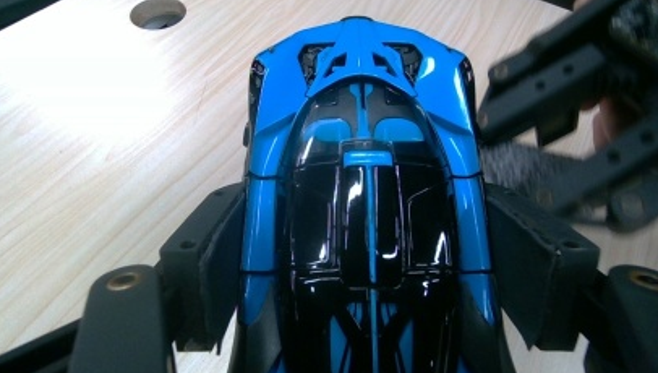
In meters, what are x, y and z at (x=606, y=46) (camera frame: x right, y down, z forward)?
(0.100, -0.050, 0.126)

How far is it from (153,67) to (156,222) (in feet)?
0.463

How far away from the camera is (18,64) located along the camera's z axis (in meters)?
0.273

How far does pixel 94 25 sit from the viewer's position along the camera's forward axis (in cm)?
30.2

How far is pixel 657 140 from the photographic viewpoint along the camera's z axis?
0.105 meters

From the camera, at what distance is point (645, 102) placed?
0.116 meters

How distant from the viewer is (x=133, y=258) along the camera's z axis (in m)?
0.205

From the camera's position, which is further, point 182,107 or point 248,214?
point 182,107

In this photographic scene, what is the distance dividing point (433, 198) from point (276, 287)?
0.132ft

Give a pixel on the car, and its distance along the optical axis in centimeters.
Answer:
(365, 190), 7.7 centimeters

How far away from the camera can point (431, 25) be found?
33.8 cm

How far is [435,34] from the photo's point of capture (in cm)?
33.1

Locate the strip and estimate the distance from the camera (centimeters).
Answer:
(509, 162), 13.2 centimeters

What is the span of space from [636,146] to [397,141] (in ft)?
0.266

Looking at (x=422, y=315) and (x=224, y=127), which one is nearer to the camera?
(x=422, y=315)

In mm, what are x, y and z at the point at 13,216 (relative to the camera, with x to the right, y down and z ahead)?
(-193, 18, 212)

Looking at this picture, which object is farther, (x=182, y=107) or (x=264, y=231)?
(x=182, y=107)

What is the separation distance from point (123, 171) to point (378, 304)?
0.222 m

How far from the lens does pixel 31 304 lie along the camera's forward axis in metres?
0.188
